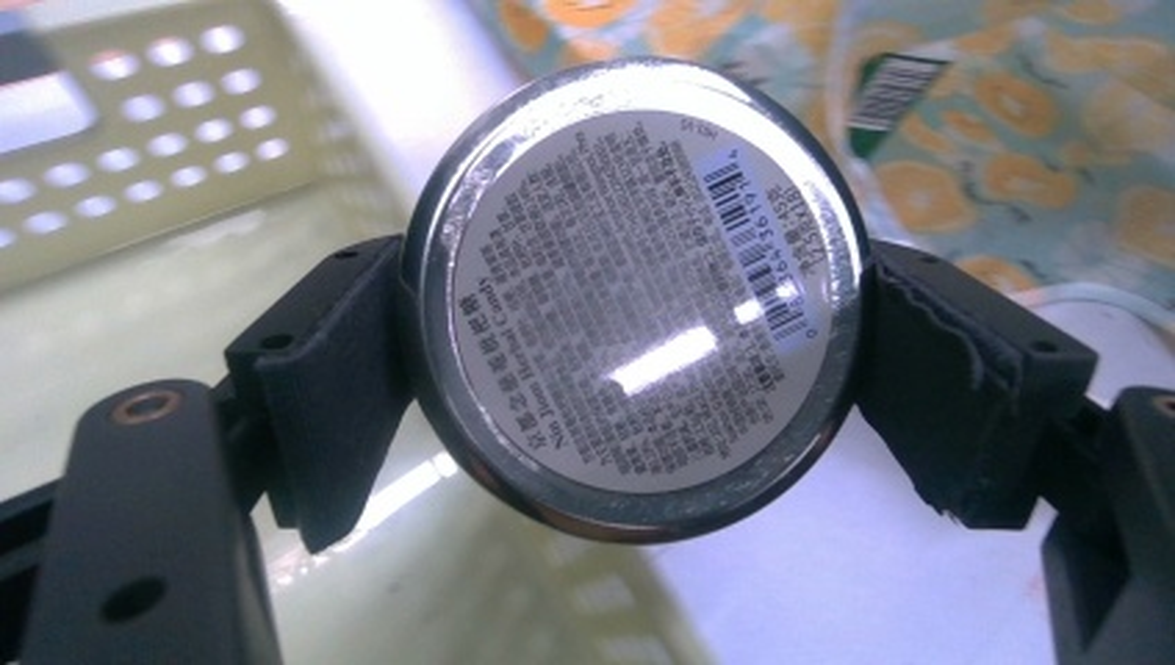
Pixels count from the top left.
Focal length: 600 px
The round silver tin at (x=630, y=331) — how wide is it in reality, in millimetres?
64 mm
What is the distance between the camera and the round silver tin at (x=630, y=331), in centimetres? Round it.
8 cm
